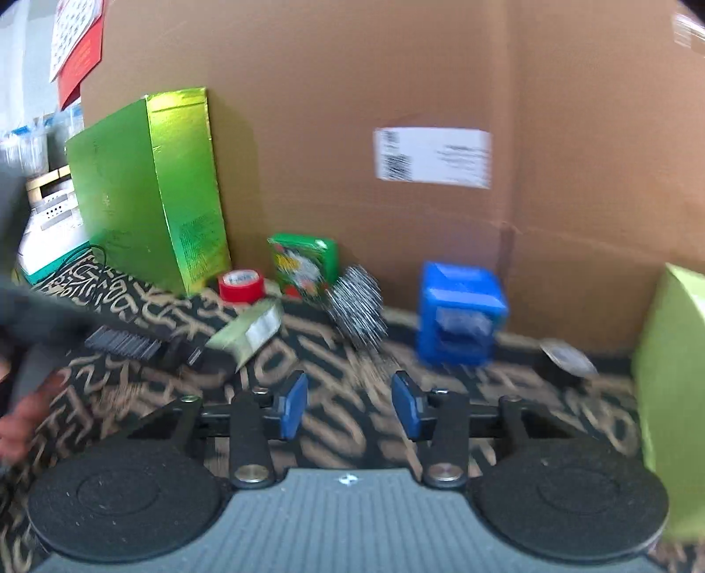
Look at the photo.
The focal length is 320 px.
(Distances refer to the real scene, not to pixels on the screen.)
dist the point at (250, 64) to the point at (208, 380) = 26.2 cm.
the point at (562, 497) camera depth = 4.1 cm.
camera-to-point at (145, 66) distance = 26.2 cm.
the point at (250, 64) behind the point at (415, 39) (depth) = 5.6 cm.
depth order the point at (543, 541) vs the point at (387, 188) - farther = The point at (387, 188).
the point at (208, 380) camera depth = 21.3 cm.
